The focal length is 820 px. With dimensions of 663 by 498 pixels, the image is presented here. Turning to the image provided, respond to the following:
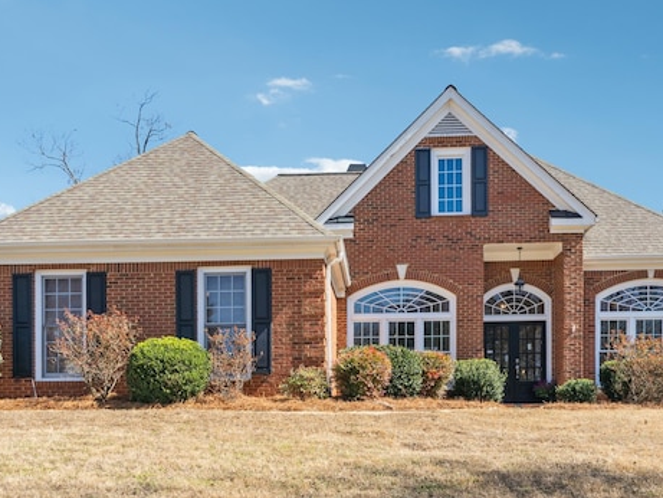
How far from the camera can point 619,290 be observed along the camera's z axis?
20412mm

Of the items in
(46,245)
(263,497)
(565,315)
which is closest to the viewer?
(263,497)

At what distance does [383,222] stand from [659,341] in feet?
21.3

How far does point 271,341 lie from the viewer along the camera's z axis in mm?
15590

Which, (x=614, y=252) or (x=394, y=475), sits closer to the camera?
(x=394, y=475)

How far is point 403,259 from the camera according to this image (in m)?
18.9

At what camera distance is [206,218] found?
16.2 metres

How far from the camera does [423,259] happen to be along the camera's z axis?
1891 cm

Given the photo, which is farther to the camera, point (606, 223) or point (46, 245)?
point (606, 223)

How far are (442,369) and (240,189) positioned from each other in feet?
18.3

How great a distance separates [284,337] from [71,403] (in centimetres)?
399

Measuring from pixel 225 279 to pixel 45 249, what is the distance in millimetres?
3501

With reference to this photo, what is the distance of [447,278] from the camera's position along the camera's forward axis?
1886cm

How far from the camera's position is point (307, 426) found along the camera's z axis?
38.9 ft

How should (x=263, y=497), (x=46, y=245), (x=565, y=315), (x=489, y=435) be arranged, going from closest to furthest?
(x=263, y=497) < (x=489, y=435) < (x=46, y=245) < (x=565, y=315)

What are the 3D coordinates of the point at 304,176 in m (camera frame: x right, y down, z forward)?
(-0.84, -2.24, 25.16)

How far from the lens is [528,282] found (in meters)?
20.6

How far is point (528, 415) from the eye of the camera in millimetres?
13740

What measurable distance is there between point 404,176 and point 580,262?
4.46m

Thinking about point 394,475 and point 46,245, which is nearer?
point 394,475

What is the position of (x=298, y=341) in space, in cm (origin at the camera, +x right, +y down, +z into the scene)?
(-63, 176, 1558)

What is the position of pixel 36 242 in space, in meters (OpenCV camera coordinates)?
(-5.63, -0.13, 15.69)

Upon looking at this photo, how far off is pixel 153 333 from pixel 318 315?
321 cm
